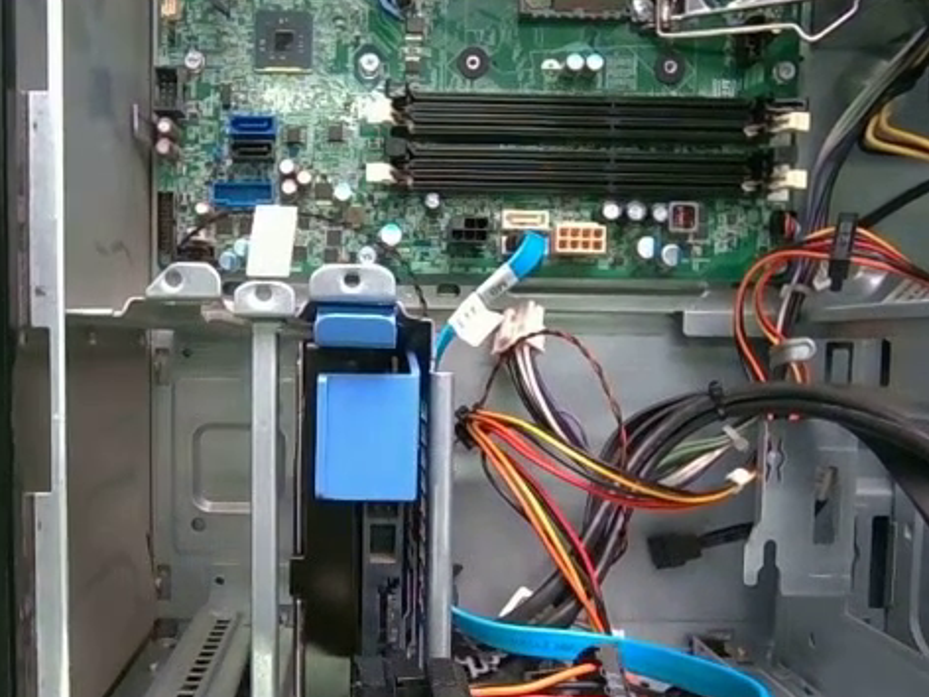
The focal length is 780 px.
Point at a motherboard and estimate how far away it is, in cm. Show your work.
Location: (441, 79)
Opposite edges: (154, 95), (794, 95)
Size in the image = 794 - 154 = 640 px
Physical size: about 24.2 cm
Depth = focal length * physical size / size in the image = 780 * 24.2 / 640 = 29.5 cm
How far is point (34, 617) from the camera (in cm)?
15.1
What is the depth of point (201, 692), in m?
0.235
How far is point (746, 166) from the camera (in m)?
0.290
